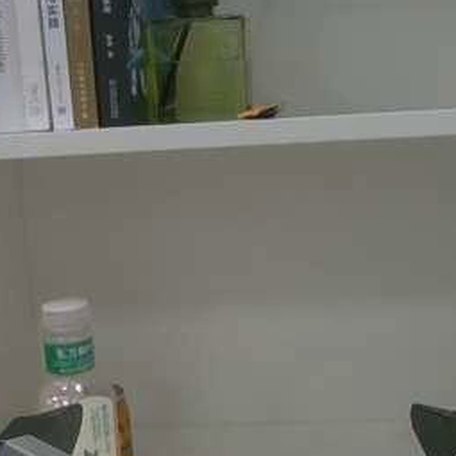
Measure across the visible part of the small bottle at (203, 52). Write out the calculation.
Real size: about 8.7 cm
Edge pixels: (147, 55), (245, 51)
Size in the image = sqrt((245 - 147)^2 + (55 - 51)^2) = 98 px
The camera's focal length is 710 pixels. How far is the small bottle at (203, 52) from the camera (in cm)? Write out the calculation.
Depth = focal length * real size / size in the image = 710 * 8.7 / 98 = 63.0 cm
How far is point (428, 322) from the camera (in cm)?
77.3
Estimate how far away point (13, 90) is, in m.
0.572
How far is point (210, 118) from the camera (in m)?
0.628
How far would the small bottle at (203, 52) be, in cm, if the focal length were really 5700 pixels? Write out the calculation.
Depth = focal length * real size / size in the image = 5700 * 8.7 / 98 = 506.0 cm
